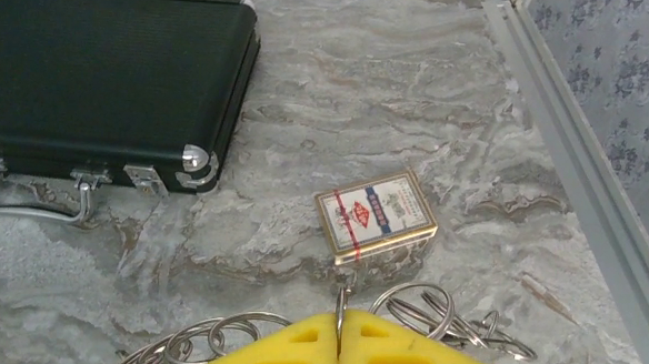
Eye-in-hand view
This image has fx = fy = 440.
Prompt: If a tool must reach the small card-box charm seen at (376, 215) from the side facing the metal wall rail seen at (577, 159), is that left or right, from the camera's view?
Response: right

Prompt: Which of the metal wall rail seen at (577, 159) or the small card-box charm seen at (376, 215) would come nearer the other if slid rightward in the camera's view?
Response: the small card-box charm

